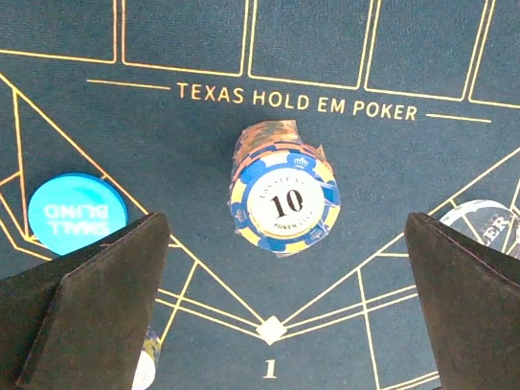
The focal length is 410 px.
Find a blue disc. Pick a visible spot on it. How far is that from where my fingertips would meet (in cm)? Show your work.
Where the fingertips would meet: pixel (288, 216), depth: about 14.9 cm
Blue disc: pixel (77, 208), depth: about 22.1 cm
Ahead = object depth - fingertip depth = 22.1 - 14.9 = 7.2 cm
Right of the fingertips: about -11.6 cm
Down from the fingertips: about 0.5 cm
Distance = sqrt(ahead^2 + right^2 + down^2) = sqrt(7.2^2 + (-11.6)^2 + 0.5^2) = 13.7 cm
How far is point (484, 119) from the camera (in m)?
0.241
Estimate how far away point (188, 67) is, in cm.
21.0
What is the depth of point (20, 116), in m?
0.208
